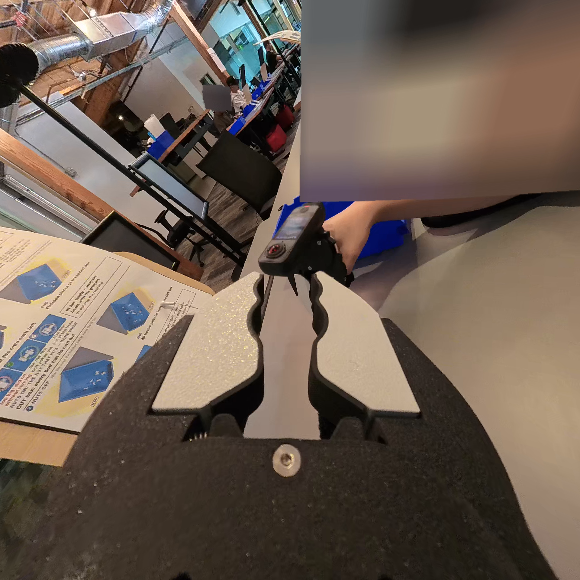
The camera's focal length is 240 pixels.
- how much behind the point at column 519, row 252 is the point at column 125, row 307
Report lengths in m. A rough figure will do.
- 0.10 meters
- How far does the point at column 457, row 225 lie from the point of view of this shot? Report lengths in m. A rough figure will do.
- 0.42 meters
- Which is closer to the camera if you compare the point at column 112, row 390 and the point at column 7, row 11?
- the point at column 112, row 390
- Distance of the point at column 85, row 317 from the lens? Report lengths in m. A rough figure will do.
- 0.40 meters
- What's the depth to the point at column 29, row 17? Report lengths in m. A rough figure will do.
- 3.13 meters
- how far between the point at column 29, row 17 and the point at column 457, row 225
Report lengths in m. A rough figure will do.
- 5.66 meters
